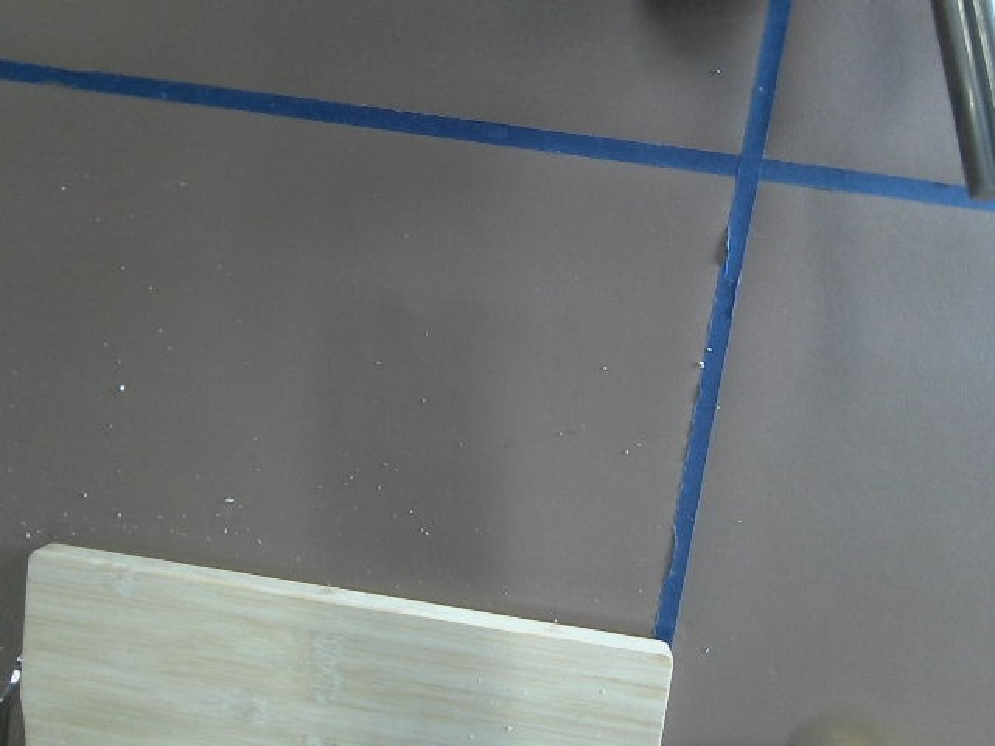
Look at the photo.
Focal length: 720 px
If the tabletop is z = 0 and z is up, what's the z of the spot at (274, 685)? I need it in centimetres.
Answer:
Relative to the tabletop, the height of the spot at (274, 685) is 1.5 cm.
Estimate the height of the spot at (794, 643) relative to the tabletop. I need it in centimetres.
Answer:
Relative to the tabletop, the height of the spot at (794, 643) is 0.0 cm.
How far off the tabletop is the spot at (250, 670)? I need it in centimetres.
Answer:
The spot at (250, 670) is 1.5 cm above the tabletop.
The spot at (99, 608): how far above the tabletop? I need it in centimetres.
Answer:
The spot at (99, 608) is 1.5 cm above the tabletop.
